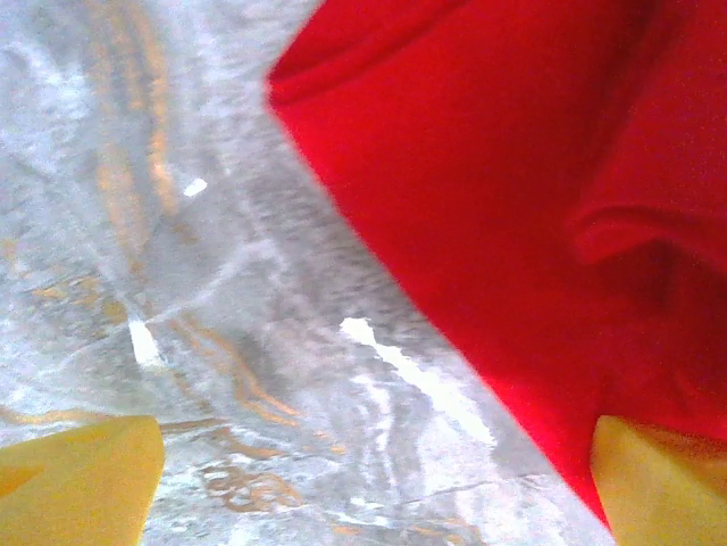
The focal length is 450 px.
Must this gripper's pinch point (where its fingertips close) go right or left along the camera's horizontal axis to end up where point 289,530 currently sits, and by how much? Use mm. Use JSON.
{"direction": "left", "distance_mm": 22}

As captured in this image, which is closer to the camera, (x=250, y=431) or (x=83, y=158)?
(x=83, y=158)

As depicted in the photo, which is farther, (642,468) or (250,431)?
(250,431)

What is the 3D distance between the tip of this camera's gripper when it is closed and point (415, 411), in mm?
11

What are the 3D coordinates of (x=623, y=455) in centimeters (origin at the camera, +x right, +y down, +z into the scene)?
(4.7, 3.4, 8.2)

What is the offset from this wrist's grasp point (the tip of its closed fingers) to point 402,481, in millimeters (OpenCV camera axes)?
(7, 15, 14)

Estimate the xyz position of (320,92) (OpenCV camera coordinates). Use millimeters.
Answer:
(-8, -29, 72)

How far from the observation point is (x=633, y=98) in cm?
7.0

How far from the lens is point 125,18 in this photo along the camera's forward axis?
0.069 m

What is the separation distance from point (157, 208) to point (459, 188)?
0.055 meters

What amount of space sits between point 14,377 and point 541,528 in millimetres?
130

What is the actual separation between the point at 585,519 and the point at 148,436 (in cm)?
10.5

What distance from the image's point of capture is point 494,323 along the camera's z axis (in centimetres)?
8.8

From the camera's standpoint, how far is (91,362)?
0.312 feet

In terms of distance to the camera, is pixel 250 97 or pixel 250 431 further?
pixel 250 431

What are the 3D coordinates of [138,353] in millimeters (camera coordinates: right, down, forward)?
(-49, 17, 94)

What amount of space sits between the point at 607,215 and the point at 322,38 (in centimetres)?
5.6

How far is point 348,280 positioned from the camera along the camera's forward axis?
8.6 centimetres

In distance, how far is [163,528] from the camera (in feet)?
0.380

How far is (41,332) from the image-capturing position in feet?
0.303

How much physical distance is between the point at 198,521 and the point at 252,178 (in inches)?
3.61

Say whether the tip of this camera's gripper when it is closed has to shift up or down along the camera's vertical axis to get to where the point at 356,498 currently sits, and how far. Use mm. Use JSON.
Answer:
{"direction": "down", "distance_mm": 21}

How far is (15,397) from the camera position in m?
0.099

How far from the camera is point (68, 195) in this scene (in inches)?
3.16

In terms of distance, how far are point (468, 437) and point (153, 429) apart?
68mm
